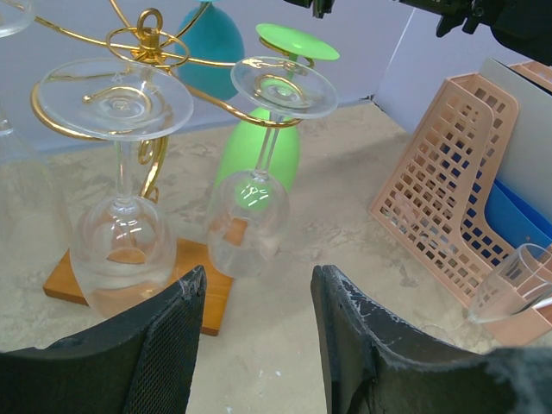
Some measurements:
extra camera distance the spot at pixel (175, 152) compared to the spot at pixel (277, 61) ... 0.425m
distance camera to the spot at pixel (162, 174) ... 0.631m
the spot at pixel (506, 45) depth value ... 0.284m
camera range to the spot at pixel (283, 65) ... 0.252m
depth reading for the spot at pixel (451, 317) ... 0.565m
